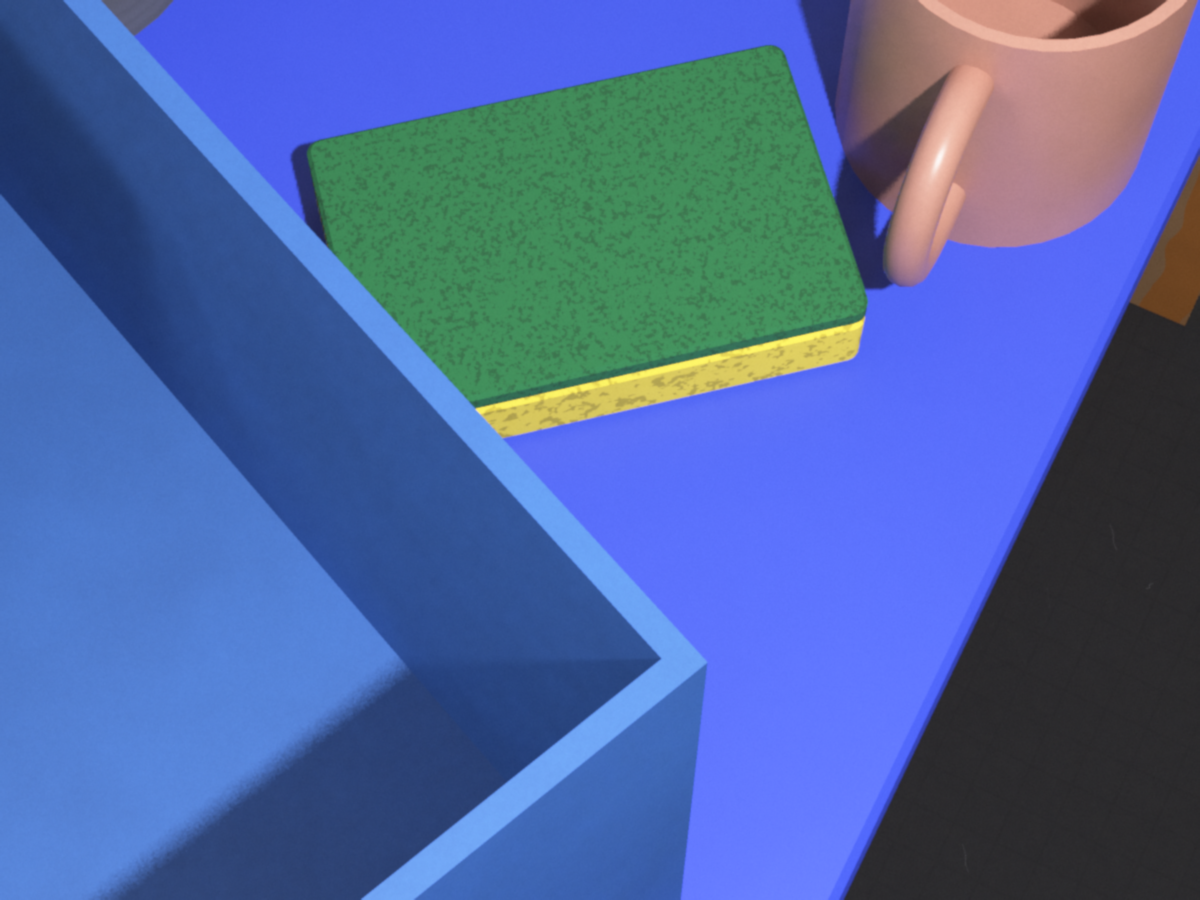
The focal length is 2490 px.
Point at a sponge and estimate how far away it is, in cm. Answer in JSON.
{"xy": [602, 239], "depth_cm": 56.2}
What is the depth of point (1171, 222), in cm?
146.5
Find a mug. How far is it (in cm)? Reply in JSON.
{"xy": [1013, 106], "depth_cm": 53.6}
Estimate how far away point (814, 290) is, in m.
0.556
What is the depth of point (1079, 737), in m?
1.437
